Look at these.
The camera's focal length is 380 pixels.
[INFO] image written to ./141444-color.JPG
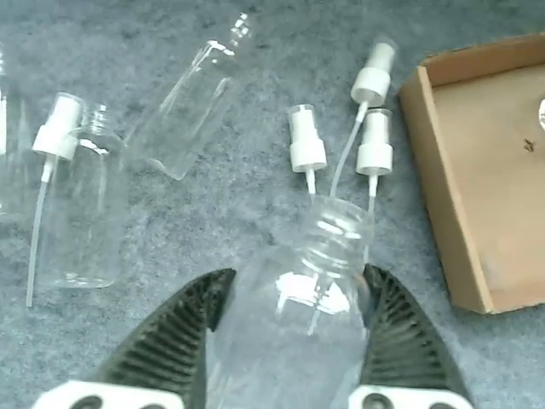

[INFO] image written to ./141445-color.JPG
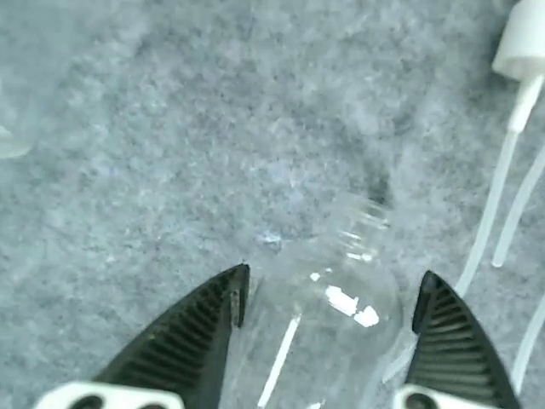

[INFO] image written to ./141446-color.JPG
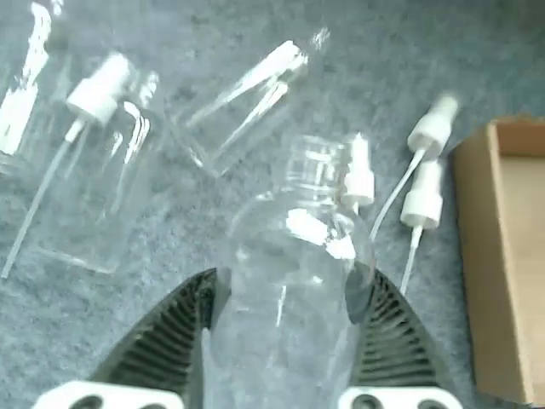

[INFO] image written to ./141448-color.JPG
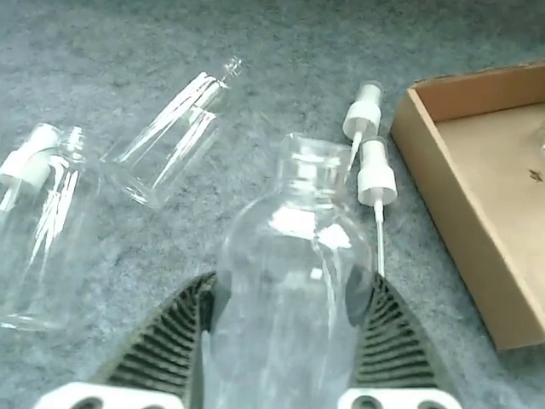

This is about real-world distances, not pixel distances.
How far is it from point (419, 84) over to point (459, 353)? Somewhere around 15.6 cm.
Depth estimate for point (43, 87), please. It's 27.0 cm away.
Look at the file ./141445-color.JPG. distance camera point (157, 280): It's roughly 12.8 cm from the lens.
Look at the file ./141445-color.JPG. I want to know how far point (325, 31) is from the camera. That's 11.7 cm.
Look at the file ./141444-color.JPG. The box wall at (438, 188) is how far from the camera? Its depth is about 23.8 cm.
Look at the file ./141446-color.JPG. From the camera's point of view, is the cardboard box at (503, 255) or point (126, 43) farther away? I'd go with point (126, 43).
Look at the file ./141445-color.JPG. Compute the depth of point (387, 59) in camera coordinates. Around 11.9 cm.
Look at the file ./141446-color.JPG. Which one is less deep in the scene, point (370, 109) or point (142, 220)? It looks like point (142, 220) is nearer.
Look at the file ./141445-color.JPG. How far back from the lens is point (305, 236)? Approximately 12.8 cm.
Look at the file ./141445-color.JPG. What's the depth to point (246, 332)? Maybe 12.4 cm.
